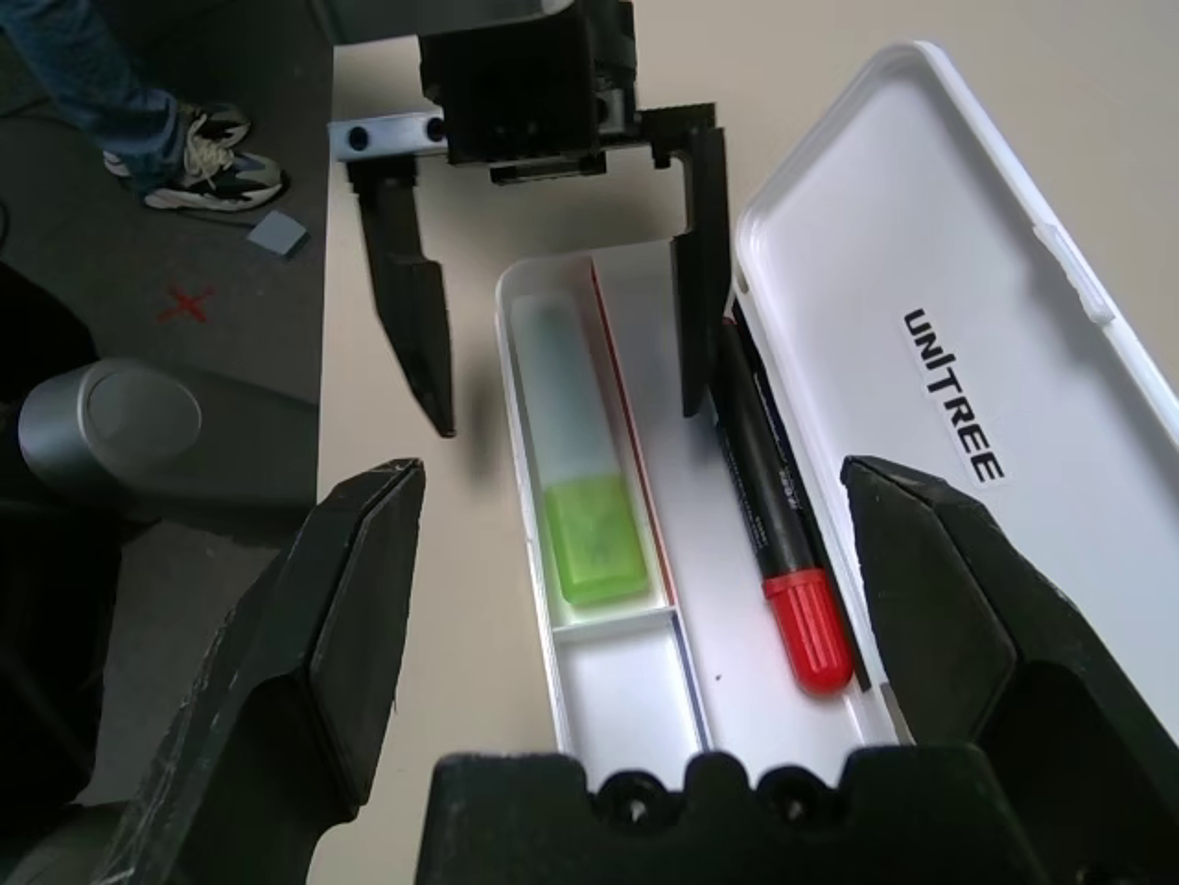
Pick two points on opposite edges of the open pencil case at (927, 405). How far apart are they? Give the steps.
True size: about 16.9 cm
Opposite edges: (516, 463), (1159, 373)
Size in pixels = sqrt((1159 - 516)^2 + (463 - 373)^2) = 649 px
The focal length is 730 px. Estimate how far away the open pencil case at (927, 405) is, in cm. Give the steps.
Depth = focal length * true size / size in pixels = 730 * 16.9 / 649 = 19.0 cm
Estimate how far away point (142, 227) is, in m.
1.249
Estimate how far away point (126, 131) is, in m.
1.104
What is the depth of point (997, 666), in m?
0.078
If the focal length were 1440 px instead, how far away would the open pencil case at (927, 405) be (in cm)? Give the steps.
Depth = focal length * true size / size in pixels = 1440 * 16.9 / 649 = 37.5 cm
